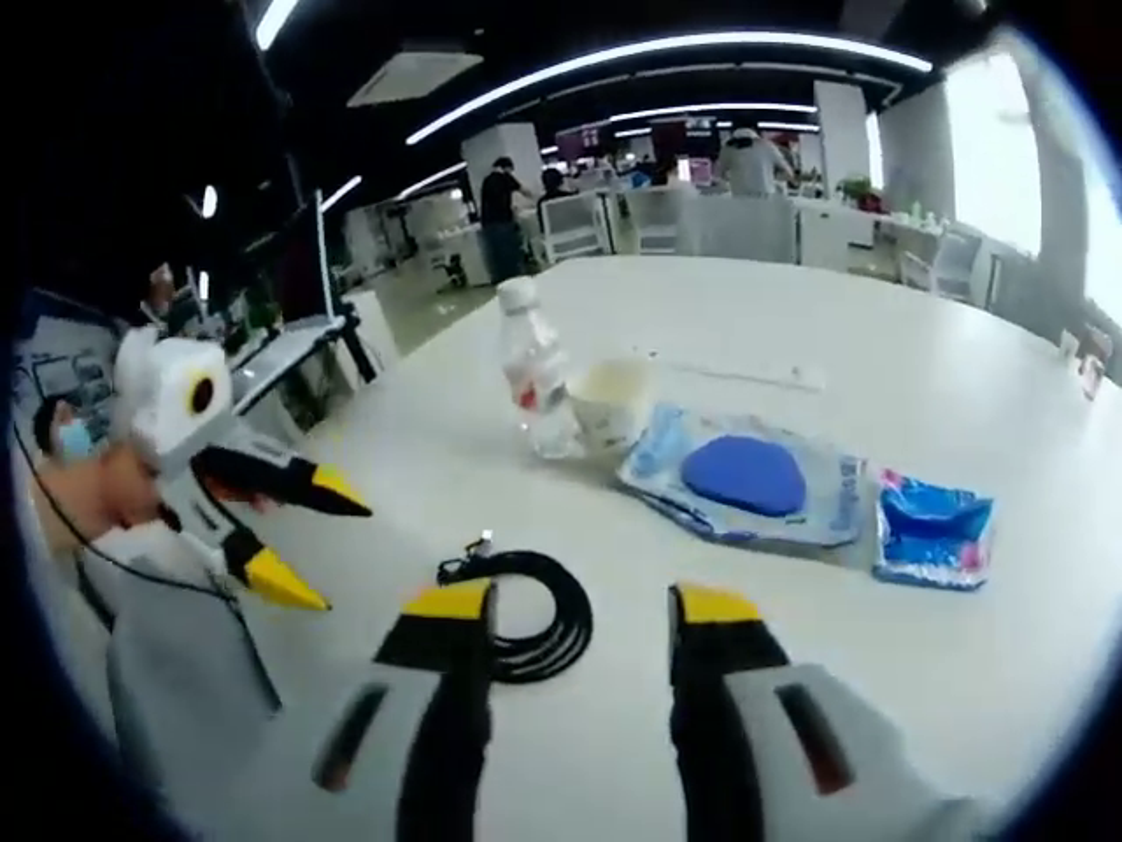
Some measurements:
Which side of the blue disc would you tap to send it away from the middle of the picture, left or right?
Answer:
left
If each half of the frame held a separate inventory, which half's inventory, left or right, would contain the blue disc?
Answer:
right
